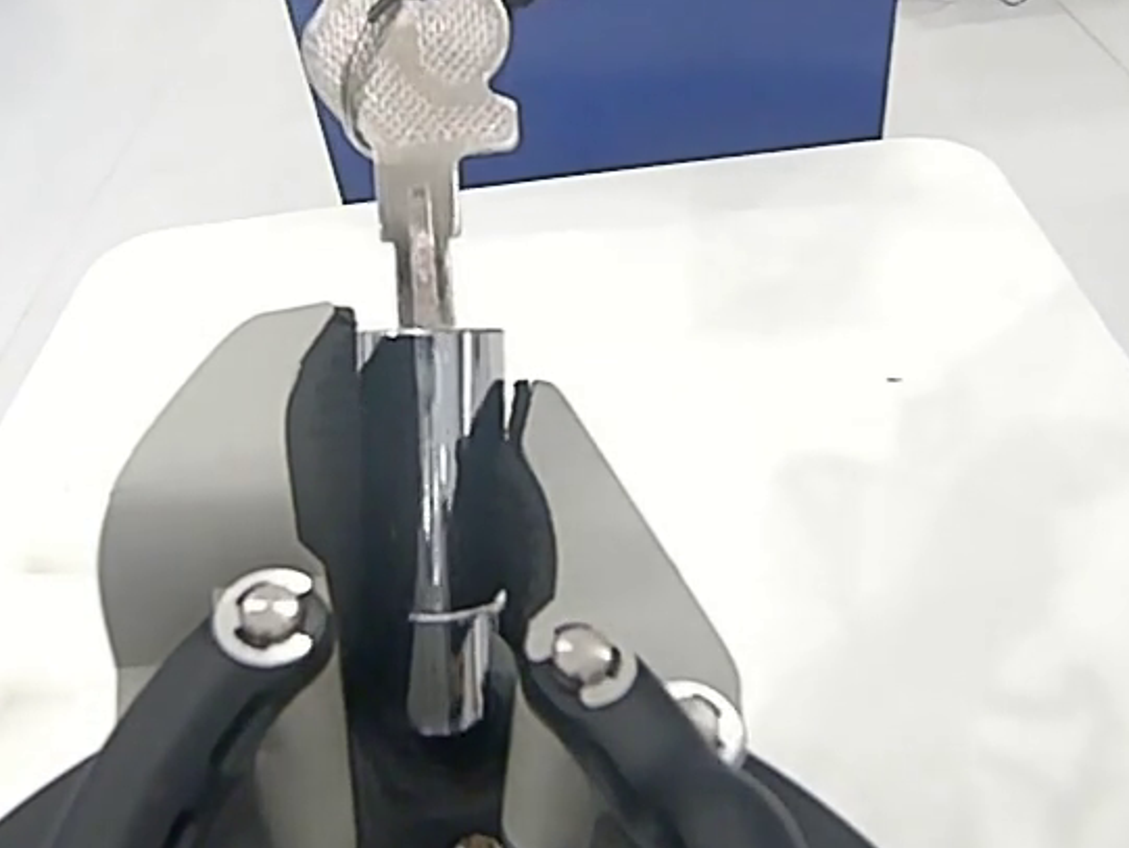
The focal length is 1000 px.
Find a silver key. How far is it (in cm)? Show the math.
Location: (405, 42)
Edges: (347, 134), (517, 117)
Apparent span = √((517 − 347)² + (134 − 117)²) = 171 px
True span ≈ 2.0 cm
Distance from the camera = focal length × true span / apparent span = 1000 × 2.0 / 171 = 11.7 cm
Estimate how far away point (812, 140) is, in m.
0.684
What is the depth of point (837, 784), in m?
0.342
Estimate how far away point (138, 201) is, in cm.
203.6
